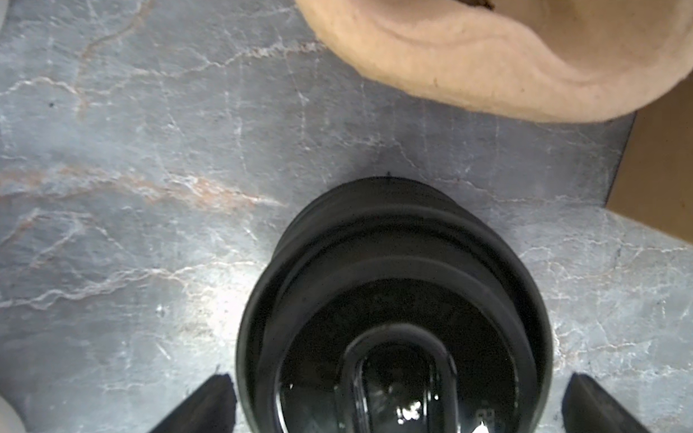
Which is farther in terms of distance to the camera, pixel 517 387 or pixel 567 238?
pixel 567 238

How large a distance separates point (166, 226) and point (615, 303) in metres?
0.186

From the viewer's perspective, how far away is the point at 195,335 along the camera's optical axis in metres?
0.156

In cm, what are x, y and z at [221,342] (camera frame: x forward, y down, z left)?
(15.7, 4.4, 4.7)

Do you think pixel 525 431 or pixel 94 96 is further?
pixel 94 96

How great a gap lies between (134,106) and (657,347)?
23.4 cm

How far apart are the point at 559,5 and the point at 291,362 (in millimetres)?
118

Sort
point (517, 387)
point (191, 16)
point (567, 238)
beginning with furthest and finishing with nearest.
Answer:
point (567, 238) → point (191, 16) → point (517, 387)

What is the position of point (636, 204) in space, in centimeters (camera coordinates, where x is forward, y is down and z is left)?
(12.9, -0.4, -10.9)

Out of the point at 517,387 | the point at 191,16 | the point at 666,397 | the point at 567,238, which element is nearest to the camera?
the point at 517,387

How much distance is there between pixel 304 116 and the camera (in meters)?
0.136

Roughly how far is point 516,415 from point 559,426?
4.22 inches

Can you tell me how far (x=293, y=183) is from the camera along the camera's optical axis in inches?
5.57

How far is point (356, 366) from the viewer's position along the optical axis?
88 mm

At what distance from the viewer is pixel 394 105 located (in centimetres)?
13.4

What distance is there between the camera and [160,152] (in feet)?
0.455

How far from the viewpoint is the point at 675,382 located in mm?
167

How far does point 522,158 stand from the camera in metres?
0.139

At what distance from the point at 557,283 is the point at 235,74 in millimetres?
148

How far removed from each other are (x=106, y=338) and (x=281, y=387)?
0.317 feet

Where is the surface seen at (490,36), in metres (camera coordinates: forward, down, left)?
(0.072, -0.035, -0.030)

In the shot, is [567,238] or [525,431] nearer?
[525,431]

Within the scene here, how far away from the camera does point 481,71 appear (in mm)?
73
